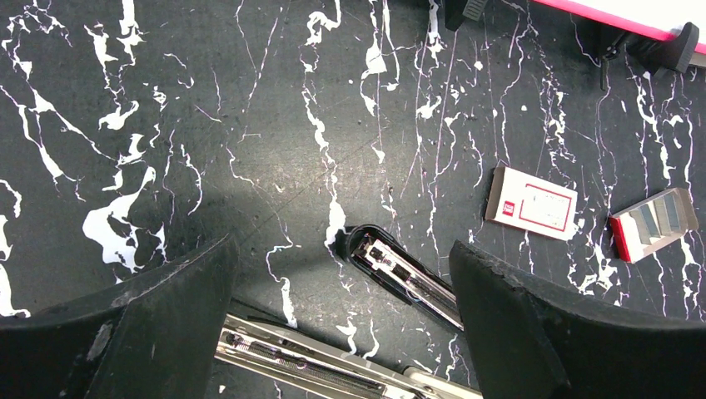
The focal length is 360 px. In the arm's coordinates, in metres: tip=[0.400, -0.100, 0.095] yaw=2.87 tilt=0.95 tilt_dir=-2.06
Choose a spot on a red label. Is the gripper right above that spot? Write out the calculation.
Red label: at (508, 208)
Where the gripper would land: (305, 235)
Gap right in the image: about 0.141 m
Gap up in the image: about 0.019 m
Image right, in the arm's axes = (cos(yaw), sin(yaw)) = (cos(2.87), sin(2.87)) = (-0.963, 0.268)
Image up, in the arm's axes = (-sin(yaw), cos(yaw)) = (-0.268, -0.963)
Move = gap right * image right + gap up * image up = 0.141 * (-0.963, 0.268) + 0.019 * (-0.268, -0.963) = (-0.141, 0.019) m
Target = tip + move = (0.400, -0.100) + (-0.141, 0.019) = (0.259, -0.081) m
Distance to move = sqrt((-0.141)^2 + 0.019^2) = 0.142 m
Lined up (within 0.02 m)? 0.142 >= 0.02, so no
